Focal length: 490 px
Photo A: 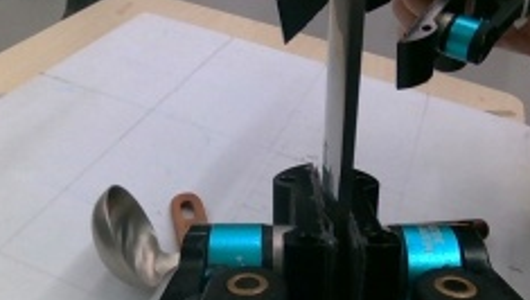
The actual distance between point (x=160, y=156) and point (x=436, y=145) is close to 0.275m.
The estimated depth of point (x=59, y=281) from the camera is 0.320m.
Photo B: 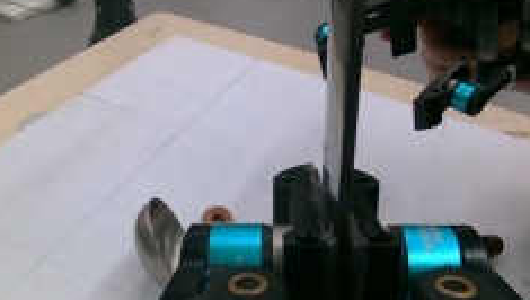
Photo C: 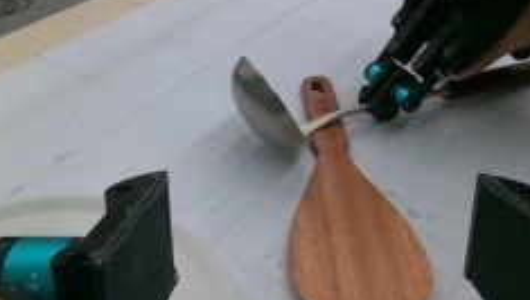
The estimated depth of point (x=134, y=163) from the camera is 0.327m.
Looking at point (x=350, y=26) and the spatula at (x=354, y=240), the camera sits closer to the spatula at (x=354, y=240).
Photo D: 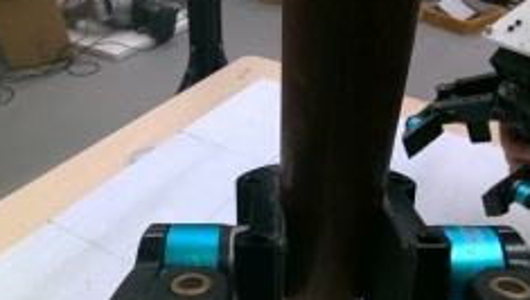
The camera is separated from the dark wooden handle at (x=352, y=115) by 0.079m.
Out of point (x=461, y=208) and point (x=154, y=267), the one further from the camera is point (x=461, y=208).
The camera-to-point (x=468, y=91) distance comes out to 0.413m.
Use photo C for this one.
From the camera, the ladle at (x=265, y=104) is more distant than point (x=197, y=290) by 0.065m.
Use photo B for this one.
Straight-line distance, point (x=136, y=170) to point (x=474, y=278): 0.411m.
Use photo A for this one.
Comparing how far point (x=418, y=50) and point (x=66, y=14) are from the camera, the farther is point (x=66, y=14).
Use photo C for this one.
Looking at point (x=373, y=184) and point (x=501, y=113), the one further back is point (x=501, y=113).
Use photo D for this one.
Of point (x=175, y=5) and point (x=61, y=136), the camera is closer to point (x=61, y=136).
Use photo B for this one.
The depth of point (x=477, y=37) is 0.300m.
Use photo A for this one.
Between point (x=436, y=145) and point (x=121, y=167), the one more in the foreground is point (x=121, y=167).
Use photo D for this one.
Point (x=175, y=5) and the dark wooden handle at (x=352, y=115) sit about 2.568m from each other.
